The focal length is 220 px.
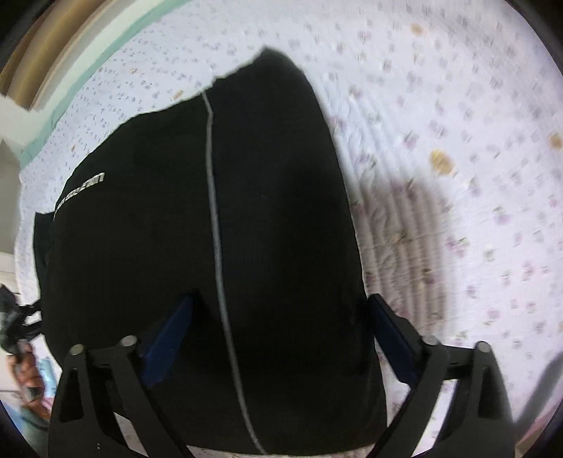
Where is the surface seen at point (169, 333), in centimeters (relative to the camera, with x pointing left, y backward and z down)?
(5.1, -8.2, 4.5)

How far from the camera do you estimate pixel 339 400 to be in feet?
0.318

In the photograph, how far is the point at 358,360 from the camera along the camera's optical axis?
10.4cm

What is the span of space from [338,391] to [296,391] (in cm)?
2.5

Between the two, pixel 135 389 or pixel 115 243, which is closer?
pixel 135 389

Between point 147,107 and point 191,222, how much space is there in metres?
0.277

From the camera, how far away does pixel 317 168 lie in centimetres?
13.0

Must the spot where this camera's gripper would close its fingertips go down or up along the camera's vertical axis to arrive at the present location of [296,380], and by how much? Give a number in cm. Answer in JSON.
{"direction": "down", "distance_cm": 4.5}

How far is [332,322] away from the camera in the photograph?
10.9 centimetres

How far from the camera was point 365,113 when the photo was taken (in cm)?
15.2

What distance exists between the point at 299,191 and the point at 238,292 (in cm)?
6.9

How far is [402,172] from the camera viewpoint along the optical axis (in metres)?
0.133

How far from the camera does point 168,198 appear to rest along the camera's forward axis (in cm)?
14.0

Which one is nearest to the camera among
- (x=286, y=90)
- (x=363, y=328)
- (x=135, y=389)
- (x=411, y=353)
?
(x=135, y=389)

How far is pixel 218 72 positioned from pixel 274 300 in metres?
0.284

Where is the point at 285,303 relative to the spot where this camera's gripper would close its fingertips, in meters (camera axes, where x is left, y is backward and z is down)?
(-0.001, 0.016, 0.000)

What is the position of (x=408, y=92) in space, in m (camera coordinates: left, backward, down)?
(-0.123, -0.147, -0.137)

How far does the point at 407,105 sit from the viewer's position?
143 millimetres

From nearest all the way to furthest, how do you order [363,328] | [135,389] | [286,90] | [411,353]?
[135,389] → [411,353] → [363,328] → [286,90]

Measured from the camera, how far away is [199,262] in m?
0.125

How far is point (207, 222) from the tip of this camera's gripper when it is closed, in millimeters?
65

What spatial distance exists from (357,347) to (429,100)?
21.6 centimetres

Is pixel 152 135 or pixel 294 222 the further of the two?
pixel 152 135

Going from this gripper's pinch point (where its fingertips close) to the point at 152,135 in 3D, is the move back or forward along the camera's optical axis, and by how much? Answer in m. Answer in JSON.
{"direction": "forward", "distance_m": 0.031}

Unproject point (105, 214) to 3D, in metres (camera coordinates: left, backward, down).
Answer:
(0.147, -0.136, -0.017)

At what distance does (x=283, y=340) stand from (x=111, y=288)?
128 mm
